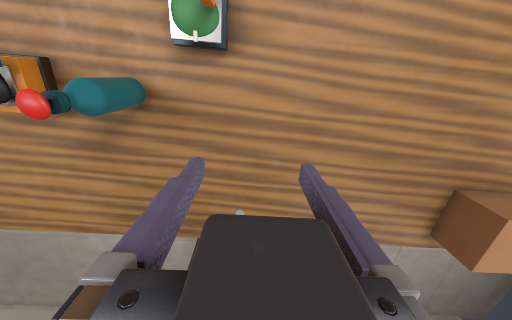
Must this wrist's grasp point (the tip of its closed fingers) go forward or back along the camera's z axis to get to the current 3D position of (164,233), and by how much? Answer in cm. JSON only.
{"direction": "back", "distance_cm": 8.0}

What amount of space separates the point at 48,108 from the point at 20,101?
0.094 feet

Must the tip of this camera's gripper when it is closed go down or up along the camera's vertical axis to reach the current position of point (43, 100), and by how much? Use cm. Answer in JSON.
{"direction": "up", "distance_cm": 8.5}

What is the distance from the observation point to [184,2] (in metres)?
0.352

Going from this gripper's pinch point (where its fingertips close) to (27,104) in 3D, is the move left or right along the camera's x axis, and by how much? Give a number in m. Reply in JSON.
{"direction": "left", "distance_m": 0.287}

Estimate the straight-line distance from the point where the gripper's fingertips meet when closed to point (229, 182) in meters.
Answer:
0.416

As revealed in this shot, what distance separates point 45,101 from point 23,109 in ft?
0.091

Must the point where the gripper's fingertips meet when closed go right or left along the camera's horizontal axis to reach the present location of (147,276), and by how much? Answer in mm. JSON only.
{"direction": "left", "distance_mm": 28}

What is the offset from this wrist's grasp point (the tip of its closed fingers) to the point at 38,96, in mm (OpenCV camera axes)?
(-276, -89, 83)

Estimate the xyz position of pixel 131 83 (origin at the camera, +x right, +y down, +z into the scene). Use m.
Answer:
(-0.269, -0.165, 0.426)

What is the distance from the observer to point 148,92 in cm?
47.2

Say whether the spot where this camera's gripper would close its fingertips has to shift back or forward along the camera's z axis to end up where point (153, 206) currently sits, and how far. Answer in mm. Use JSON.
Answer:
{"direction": "back", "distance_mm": 69}

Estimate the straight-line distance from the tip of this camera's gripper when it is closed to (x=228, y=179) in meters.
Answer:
0.411

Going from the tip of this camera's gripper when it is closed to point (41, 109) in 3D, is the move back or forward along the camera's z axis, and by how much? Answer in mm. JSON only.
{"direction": "forward", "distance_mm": 86}

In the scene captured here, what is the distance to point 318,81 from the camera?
47.1 cm

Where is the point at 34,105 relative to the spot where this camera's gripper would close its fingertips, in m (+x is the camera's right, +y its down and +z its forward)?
(-0.280, -0.078, 0.083)

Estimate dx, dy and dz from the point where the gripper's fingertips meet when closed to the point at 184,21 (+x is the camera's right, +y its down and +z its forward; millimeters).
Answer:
(-130, -264, 196)

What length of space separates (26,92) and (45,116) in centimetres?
3.2

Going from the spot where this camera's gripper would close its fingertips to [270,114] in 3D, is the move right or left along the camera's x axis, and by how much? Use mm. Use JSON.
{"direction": "right", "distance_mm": 39}

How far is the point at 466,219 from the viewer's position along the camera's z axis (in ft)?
1.843
